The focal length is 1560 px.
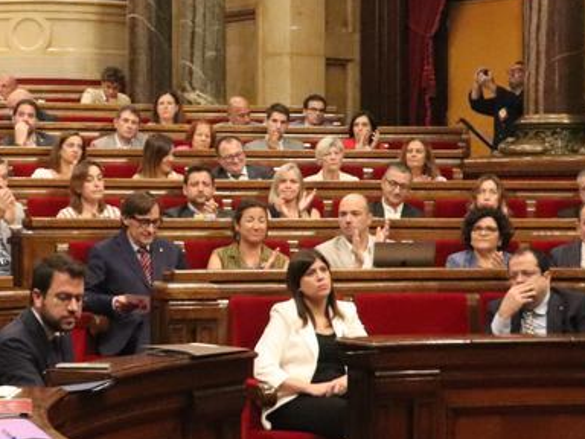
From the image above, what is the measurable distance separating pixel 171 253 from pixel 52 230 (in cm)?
52

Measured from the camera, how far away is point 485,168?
1030 cm

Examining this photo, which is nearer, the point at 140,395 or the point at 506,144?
the point at 140,395

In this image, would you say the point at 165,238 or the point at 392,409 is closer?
the point at 392,409

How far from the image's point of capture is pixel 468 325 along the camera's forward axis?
18.6 ft

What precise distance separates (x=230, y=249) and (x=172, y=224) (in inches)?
19.5

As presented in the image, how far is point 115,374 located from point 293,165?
3976mm

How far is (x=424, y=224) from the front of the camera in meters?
7.26

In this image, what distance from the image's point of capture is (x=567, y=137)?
1029 centimetres

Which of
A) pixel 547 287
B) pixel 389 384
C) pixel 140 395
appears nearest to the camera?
pixel 140 395

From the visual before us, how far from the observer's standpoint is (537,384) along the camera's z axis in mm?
4794

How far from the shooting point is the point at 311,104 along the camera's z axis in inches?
454

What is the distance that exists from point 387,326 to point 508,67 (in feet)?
28.0

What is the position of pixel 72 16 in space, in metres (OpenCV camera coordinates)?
(-2.05, -1.90, 14.51)

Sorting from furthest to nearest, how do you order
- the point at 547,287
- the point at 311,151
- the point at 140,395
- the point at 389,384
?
the point at 311,151 > the point at 547,287 > the point at 389,384 > the point at 140,395

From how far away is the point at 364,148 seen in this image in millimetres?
10255

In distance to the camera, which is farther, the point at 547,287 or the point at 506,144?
the point at 506,144

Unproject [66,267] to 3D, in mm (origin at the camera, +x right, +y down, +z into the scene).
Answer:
(-613, 130, 4212)

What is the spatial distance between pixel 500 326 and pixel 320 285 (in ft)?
2.38

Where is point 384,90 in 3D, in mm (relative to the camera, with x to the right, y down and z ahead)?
(821, -1157, 14204)

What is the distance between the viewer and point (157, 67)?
44.8 ft

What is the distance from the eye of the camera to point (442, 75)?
14.2 meters

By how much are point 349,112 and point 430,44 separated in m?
0.92
